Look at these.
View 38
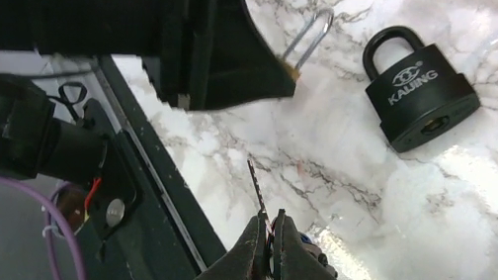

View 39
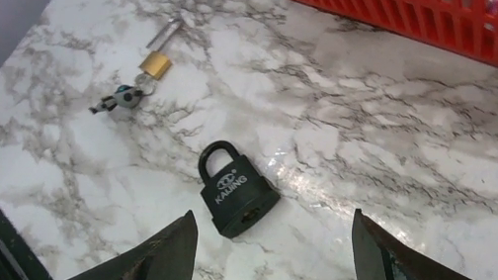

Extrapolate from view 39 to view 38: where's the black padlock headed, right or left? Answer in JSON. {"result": "right"}
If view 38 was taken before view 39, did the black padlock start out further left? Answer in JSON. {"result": "no"}
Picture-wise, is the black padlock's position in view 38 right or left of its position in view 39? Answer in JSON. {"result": "right"}
